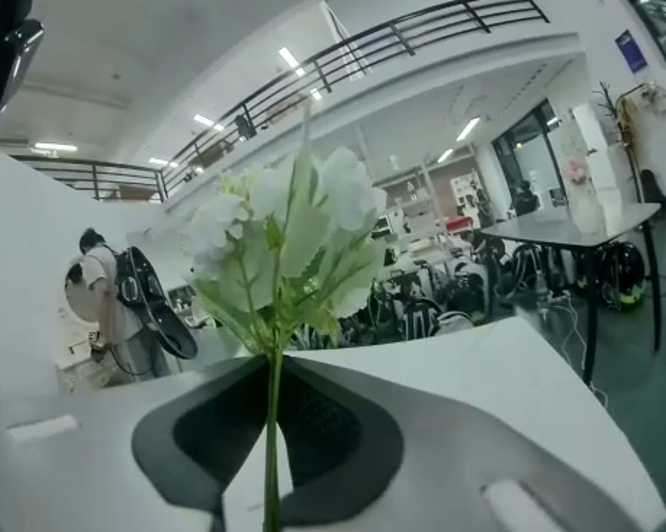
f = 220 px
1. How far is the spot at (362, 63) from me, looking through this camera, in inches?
89.9 inches
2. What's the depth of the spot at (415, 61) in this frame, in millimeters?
1864 millimeters
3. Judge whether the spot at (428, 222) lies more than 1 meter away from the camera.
yes
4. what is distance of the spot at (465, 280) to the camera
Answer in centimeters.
171.0 centimeters
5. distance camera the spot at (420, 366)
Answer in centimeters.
45.0 centimeters
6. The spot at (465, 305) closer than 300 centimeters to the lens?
yes
